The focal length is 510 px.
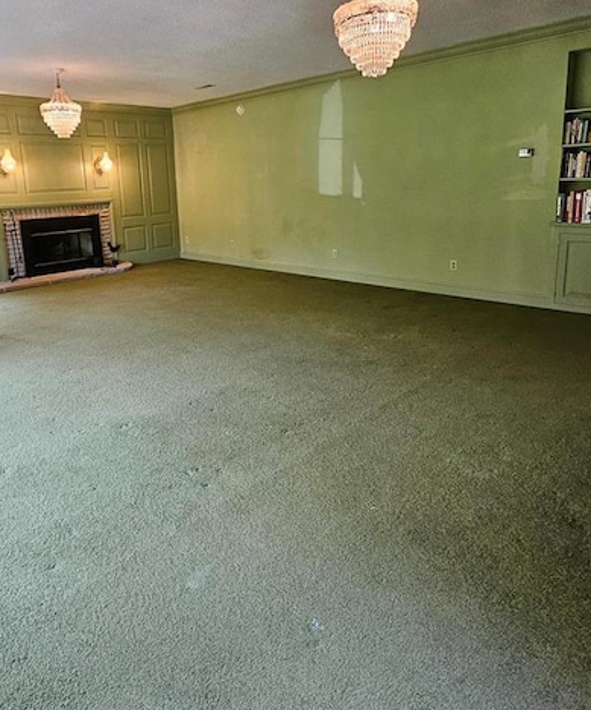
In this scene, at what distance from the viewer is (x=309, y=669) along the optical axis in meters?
1.65

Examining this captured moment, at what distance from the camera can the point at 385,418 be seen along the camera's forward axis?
310cm

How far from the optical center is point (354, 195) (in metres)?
6.36

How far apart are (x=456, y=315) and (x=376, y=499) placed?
3203mm

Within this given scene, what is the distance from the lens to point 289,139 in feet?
22.1

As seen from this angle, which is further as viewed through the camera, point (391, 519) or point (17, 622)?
point (391, 519)

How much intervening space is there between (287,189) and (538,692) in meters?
6.34

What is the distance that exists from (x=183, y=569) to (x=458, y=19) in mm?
4638

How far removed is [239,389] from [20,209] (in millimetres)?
5346

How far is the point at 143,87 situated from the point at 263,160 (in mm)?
1947

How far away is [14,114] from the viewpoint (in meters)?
6.37

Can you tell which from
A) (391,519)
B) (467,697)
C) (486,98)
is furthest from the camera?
(486,98)

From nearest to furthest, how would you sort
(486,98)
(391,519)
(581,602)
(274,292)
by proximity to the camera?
(581,602), (391,519), (486,98), (274,292)

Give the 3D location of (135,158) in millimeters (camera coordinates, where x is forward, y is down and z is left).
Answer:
(7885, -3300, 2671)

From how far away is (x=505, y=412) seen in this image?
3.21 m

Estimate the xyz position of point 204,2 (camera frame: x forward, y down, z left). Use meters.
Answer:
(3.36, -2.61, 0.67)

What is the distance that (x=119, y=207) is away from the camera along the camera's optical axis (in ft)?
25.8

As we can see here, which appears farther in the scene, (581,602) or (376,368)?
(376,368)

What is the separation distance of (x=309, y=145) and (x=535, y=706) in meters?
6.24

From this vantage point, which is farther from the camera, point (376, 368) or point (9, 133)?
point (9, 133)

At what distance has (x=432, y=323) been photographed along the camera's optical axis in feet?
16.2

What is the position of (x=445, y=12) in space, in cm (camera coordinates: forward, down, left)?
(396, -284, -124)

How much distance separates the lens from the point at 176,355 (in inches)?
162
